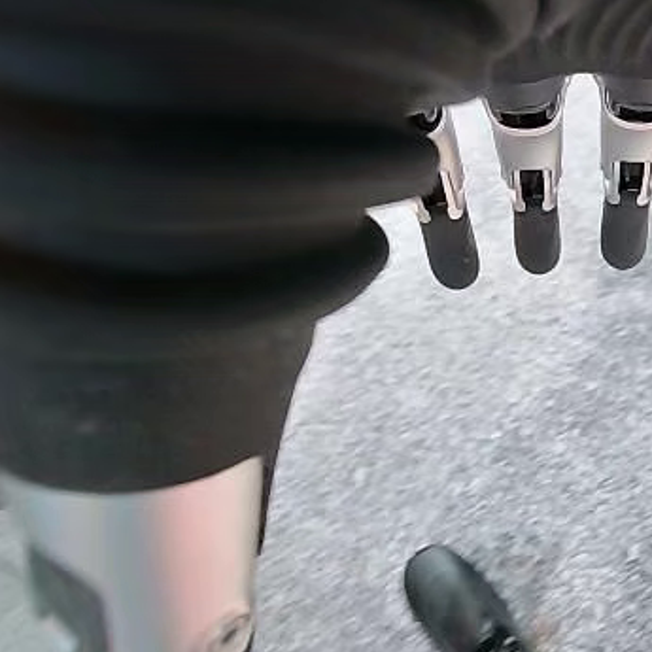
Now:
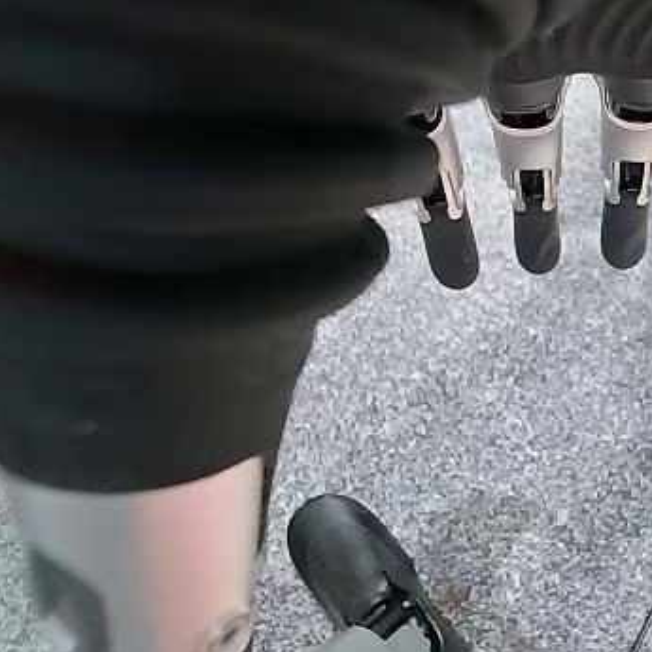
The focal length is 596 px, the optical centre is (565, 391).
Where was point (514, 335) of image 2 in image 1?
[576, 391]
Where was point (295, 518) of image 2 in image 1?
[409, 570]
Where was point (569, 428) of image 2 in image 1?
[632, 470]
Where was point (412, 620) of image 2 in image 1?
out of view
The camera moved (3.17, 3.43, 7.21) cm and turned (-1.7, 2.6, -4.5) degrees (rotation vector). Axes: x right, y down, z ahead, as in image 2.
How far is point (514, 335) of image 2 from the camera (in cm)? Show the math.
In image 1: (576, 391)
Lens distortion: small
Without the rotation = (576, 391) rotated by (1.7, -2.6, 4.5) degrees = (550, 373)
Parallax in y = 373 - 335 = 38 px
Pixels from centre = 373 - 391 = -18 px
Depth = (focal length * move down - pixels from centre * move ahead) / parallax = (596 * 3.43 - (-18) * 7.21) / 38 = (2044.28 - (-129.78)) / 38 = 2174.06 / 38 = 57.2 cm
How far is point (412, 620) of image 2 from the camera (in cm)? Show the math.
In image 1: out of view, so can't triangulate
Estimated depth: about 44.0 cm
